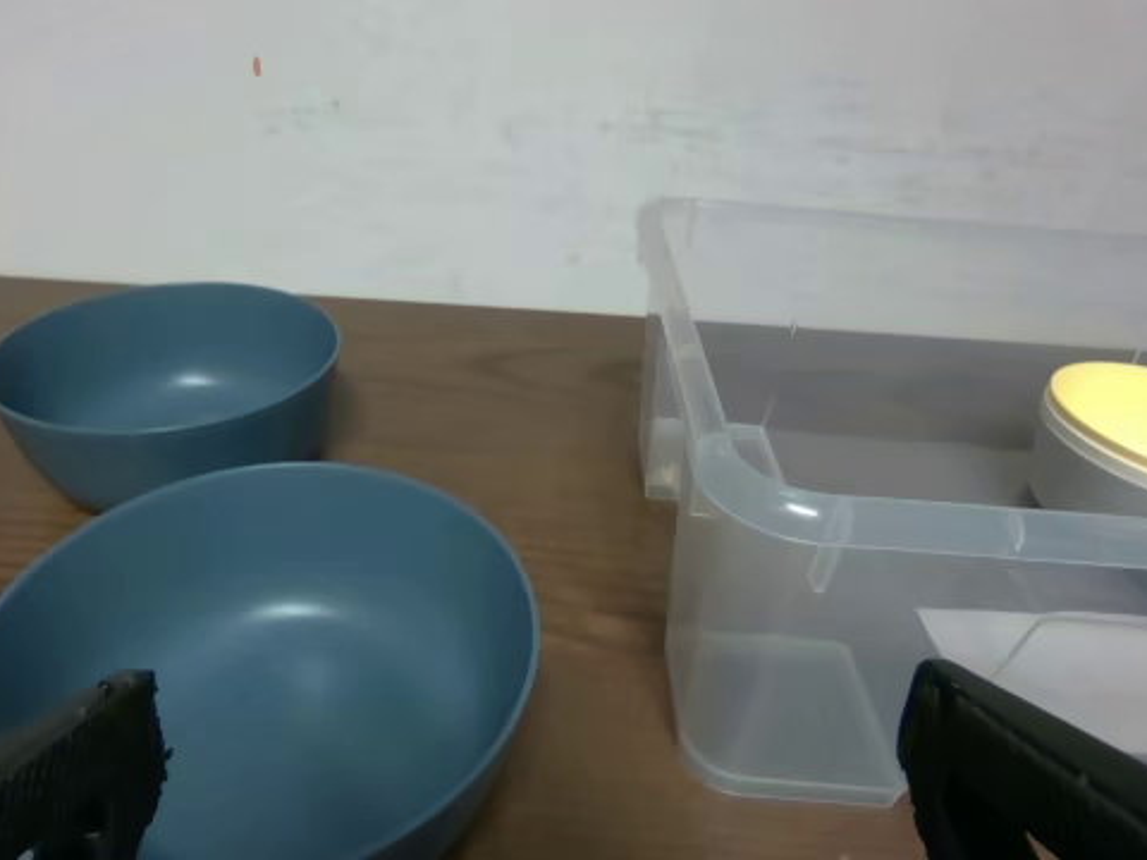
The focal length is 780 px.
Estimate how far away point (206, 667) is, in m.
0.296
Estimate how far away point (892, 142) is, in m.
0.536
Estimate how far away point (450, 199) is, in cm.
57.0
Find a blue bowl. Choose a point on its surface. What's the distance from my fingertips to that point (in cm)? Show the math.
Where the fingertips would meet: pixel (509, 706), depth ≈ 9.5 cm
Blue bowl: pixel (158, 385), depth ≈ 46.1 cm
Forward = object depth - fingertip depth = 46.1 - 9.5 = 36.6 cm
Right of the fingertips ≈ -21.3 cm
Down from the fingertips ≈ -6.1 cm
Distance = √(forward² + right² + down²) = √(36.6² + (-21.3)² + (-6.1)²) = 42.8 cm
